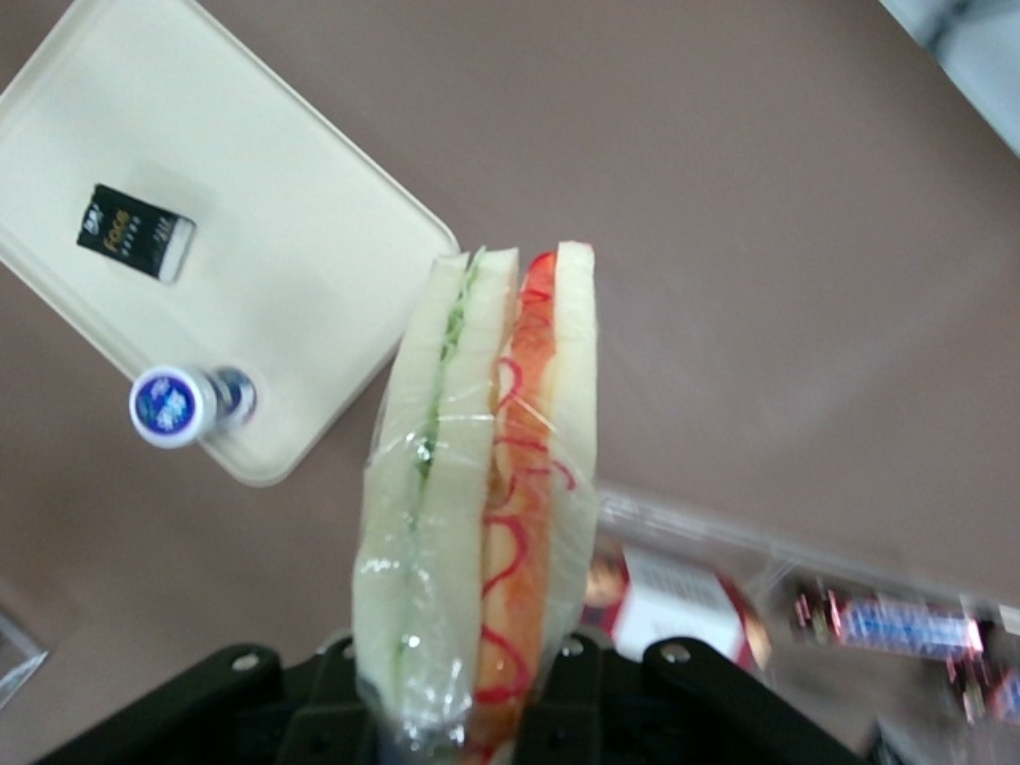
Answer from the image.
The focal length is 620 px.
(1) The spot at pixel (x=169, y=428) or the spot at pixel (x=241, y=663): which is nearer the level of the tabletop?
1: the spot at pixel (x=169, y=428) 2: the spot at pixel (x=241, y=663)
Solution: 1
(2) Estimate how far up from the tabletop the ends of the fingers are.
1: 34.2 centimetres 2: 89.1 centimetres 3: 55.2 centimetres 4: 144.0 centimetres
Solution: 1
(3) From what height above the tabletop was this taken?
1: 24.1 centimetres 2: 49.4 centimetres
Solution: 2
